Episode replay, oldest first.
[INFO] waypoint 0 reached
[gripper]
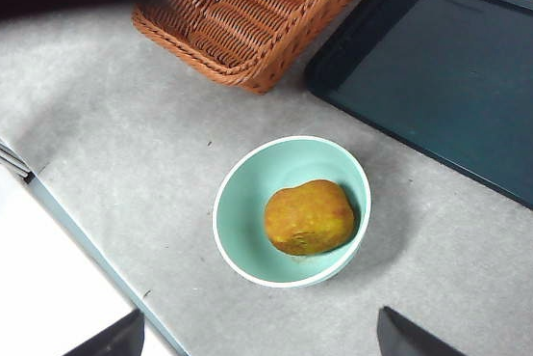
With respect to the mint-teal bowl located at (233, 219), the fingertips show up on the right side of the frame.
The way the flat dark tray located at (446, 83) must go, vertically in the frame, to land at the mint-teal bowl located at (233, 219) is down.
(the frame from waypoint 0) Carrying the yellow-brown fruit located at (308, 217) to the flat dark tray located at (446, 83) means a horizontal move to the right in the frame.
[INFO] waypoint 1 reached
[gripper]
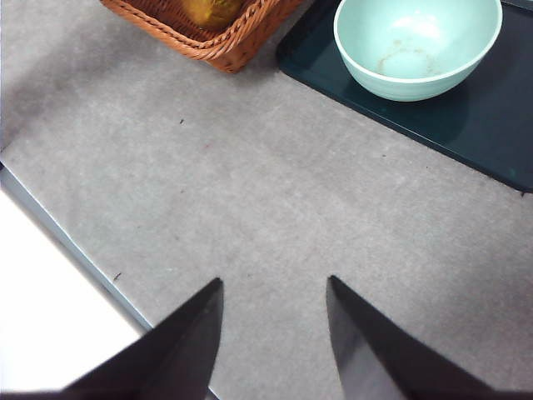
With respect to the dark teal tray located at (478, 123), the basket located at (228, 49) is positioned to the left in the frame.
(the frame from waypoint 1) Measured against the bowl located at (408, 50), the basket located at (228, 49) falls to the left in the image.
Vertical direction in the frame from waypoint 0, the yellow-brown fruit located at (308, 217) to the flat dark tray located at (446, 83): up.
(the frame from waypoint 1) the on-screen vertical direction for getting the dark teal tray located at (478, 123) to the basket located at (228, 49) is up
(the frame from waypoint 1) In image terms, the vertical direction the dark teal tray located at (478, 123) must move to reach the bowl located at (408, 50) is up.
